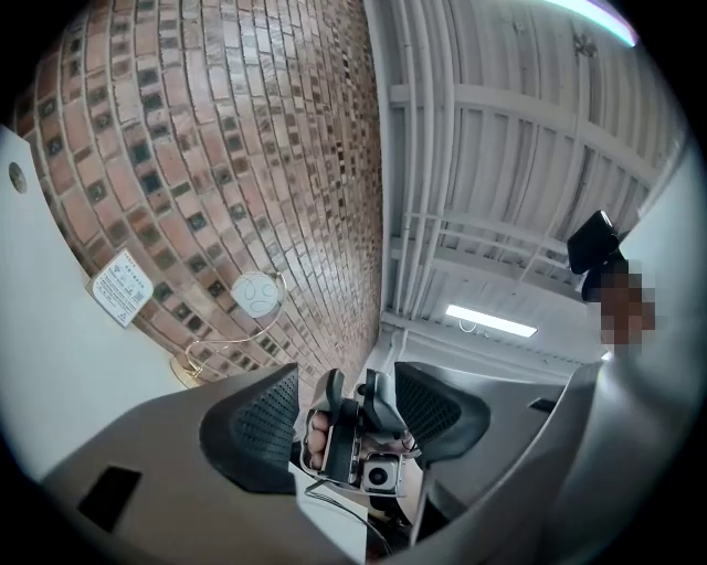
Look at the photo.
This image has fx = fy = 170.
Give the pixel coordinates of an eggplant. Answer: not found
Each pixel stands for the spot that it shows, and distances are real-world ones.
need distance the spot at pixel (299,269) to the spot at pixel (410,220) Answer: 1295 millimetres
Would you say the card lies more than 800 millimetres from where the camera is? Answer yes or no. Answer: no
